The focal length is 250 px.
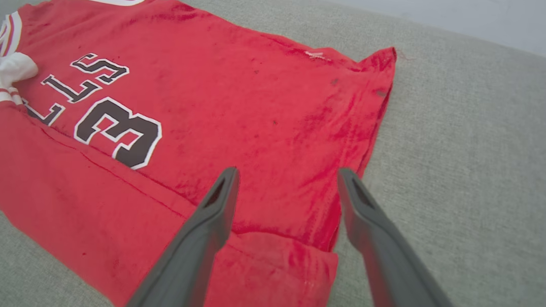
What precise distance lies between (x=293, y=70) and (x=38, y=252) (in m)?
0.238

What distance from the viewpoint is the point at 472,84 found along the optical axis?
22.0cm

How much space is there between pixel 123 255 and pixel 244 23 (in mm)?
251

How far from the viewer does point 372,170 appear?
176 millimetres

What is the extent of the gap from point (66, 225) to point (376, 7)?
1.762 feet

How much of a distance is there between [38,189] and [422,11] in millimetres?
566

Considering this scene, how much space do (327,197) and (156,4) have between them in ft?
0.925

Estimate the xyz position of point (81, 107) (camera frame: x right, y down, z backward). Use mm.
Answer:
(-165, -40, -219)

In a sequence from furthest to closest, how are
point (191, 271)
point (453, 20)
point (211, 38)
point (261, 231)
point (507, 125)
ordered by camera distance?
point (453, 20), point (211, 38), point (507, 125), point (261, 231), point (191, 271)

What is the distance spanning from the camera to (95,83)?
0.764 feet

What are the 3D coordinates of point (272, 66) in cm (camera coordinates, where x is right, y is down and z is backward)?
(0.0, -8.2, -23.4)

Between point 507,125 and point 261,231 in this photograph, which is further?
point 507,125

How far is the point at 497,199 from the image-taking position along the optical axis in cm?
16.2

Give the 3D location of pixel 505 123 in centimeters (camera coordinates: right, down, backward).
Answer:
(19.5, -2.6, -19.5)

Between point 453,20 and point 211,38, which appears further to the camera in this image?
point 453,20

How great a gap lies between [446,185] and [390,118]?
6.6 cm

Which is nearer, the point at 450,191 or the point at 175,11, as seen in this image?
the point at 450,191

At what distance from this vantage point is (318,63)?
23.3cm

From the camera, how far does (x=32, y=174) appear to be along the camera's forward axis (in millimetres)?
183

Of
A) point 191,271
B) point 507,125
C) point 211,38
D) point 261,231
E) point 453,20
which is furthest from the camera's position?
point 453,20

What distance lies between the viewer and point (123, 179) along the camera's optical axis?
178 millimetres

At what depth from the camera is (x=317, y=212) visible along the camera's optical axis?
0.520ft

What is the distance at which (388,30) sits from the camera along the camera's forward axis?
0.271 meters
